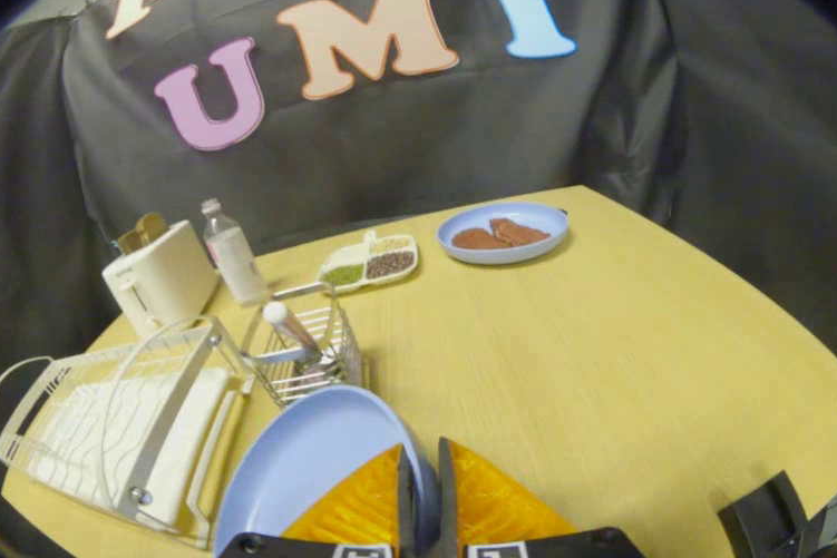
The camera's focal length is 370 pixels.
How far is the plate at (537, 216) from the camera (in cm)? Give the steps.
Actual size ≈ 19.8 cm
Edge pixels: (438, 238), (567, 228)
Size in the image = √((567 − 438)² + (238 − 228)²) = 129 px
Depth = focal length × actual size ÷ size in the image = 370 × 19.8 ÷ 129 = 56.8 cm
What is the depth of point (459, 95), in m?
0.654
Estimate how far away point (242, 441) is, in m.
0.298
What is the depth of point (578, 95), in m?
0.617
